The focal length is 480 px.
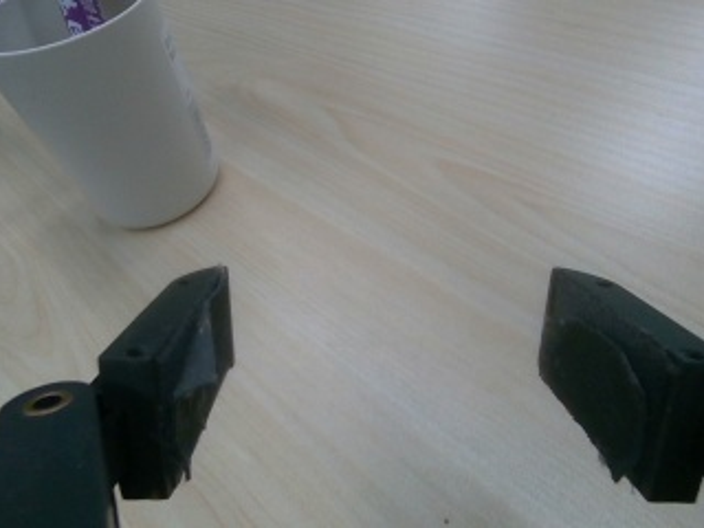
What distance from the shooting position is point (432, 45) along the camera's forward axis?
323mm

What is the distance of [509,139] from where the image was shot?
0.823ft

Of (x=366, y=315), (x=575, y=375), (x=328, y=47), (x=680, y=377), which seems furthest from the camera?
(x=328, y=47)

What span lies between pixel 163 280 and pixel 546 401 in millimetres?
169

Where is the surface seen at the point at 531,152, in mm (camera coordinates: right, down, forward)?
(90, -56, 242)

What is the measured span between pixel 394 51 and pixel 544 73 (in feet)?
0.32

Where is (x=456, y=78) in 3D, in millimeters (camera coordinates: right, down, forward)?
(64, -114, 295)

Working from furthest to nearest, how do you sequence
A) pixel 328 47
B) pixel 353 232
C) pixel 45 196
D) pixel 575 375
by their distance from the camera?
1. pixel 328 47
2. pixel 45 196
3. pixel 353 232
4. pixel 575 375

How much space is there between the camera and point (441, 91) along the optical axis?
0.29 m

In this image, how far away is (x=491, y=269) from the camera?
200mm

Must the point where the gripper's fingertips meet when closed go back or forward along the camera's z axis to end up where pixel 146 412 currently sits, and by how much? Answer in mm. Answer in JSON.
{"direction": "back", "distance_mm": 46}

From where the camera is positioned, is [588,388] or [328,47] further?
[328,47]

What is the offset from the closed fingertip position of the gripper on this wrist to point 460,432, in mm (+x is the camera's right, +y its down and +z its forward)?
(30, 49, 47)

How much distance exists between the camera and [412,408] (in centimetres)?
16.7

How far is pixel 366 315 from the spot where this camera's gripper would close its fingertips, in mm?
82

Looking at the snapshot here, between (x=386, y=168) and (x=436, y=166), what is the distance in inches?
1.01

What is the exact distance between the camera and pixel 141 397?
0.07 meters

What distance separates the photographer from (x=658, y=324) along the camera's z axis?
75mm

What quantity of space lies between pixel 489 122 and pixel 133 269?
0.658ft

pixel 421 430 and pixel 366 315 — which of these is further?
pixel 366 315

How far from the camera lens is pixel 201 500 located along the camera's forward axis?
157 mm

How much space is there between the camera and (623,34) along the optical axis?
0.990ft

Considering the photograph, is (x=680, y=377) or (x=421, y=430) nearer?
(x=680, y=377)

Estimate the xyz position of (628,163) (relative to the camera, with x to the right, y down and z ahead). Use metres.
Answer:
(0.131, -0.047, 0.228)

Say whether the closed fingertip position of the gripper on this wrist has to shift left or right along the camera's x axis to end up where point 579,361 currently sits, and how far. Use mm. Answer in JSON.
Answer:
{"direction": "right", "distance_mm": 34}

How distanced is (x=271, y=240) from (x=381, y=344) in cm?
7.8

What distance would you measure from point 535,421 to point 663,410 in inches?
3.79
